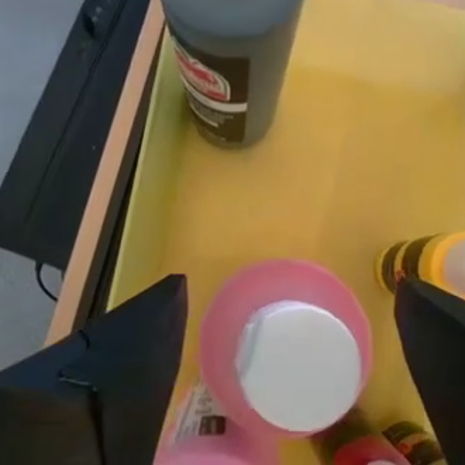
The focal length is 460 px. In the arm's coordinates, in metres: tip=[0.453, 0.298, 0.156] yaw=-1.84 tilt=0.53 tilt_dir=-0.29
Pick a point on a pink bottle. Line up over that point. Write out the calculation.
Pink bottle: pixel (279, 360)
Where the gripper would land: (290, 295)
Gap right in the picture ≈ -0.004 m
Gap up in the picture ≈ -0.013 m
Picture right, in the arm's axes = (cos(yaw), sin(yaw)) = (cos(-1.84), sin(-1.84)) = (-0.266, -0.964)
Picture up, in the arm's axes = (-sin(yaw), cos(yaw)) = (0.964, -0.266)
Move = gap right * picture right + gap up * picture up = -0.004 * (-0.266, -0.964) + (-0.013) * (0.964, -0.266) = (-0.011, 0.007) m
Goal = tip + move = (0.453, 0.298) + (-0.011, 0.007) = (0.442, 0.305) m
Distance to move = sqrt((-0.011)^2 + 0.007^2) = 0.013 m
Lined up already (within 0.02 m)? 0.013 < 0.02, so yes
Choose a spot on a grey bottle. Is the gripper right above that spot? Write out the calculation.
Grey bottle: pixel (231, 34)
Where the gripper would land: (290, 295)
Gap right in the picture ≈ -0.015 m
Gap up in the picture ≈ 0.081 m
Picture right, in the arm's axes = (cos(yaw), sin(yaw)) = (cos(-1.84), sin(-1.84)) = (-0.266, -0.964)
Picture up, in the arm's axes = (-sin(yaw), cos(yaw)) = (0.964, -0.266)
Move = gap right * picture right + gap up * picture up = -0.015 * (-0.266, -0.964) + 0.081 * (0.964, -0.266) = (0.082, -0.007) m
Goal = tip + move = (0.453, 0.298) + (0.082, -0.007) = (0.535, 0.291) m
Distance to move = sqrt(0.082^2 + (-0.007)^2) = 0.082 m
Lined up (within 0.02 m)? 0.082 >= 0.02, so no
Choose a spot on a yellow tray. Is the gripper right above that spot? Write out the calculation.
Yellow tray: pixel (399, 143)
Where the gripper would land: (290, 295)
Gap right in the picture ≈ 0.082 m
Gap up in the picture ≈ 0.092 m
Picture right, in the arm's axes = (cos(yaw), sin(yaw)) = (cos(-1.84), sin(-1.84)) = (-0.266, -0.964)
Picture up, in the arm's axes = (-sin(yaw), cos(yaw)) = (0.964, -0.266)
Move = gap right * picture right + gap up * picture up = 0.082 * (-0.266, -0.964) + 0.092 * (0.964, -0.266) = (0.067, -0.104) m
Goal = tip + move = (0.453, 0.298) + (0.067, -0.104) = (0.520, 0.194) m
Distance to move = sqrt(0.067^2 + (-0.104)^2) = 0.124 m
Lined up (within 0.02 m)? 0.124 >= 0.02, so no
